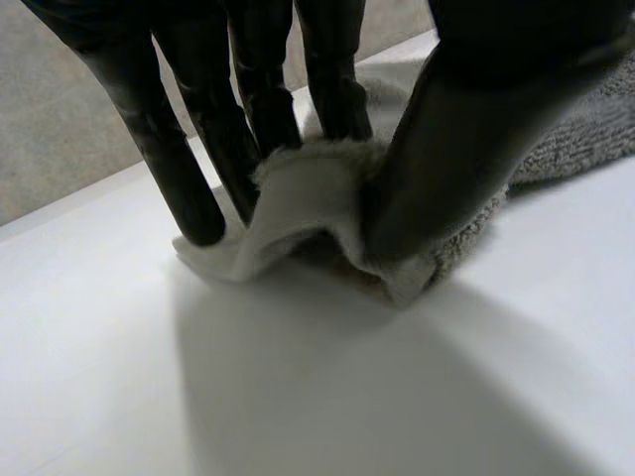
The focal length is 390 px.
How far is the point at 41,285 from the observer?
265mm

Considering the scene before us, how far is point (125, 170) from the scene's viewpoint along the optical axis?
57.5 centimetres

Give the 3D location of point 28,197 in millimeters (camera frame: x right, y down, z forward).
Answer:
(-418, -63, 555)

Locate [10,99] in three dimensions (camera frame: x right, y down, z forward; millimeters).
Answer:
(-407, -187, 510)

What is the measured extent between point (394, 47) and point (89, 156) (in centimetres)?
51.7

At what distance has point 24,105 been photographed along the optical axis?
517 millimetres

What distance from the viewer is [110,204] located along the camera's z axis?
0.372 metres

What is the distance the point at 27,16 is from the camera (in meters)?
0.488

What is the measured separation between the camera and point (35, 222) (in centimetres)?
48.8

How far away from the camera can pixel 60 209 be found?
49.9cm

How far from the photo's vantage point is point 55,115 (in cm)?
53.3

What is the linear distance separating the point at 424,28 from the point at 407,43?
0.062 m

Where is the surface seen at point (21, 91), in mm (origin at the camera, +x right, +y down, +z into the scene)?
(-394, -198, 511)

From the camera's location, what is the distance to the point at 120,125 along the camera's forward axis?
0.566 metres

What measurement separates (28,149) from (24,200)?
0.075 metres
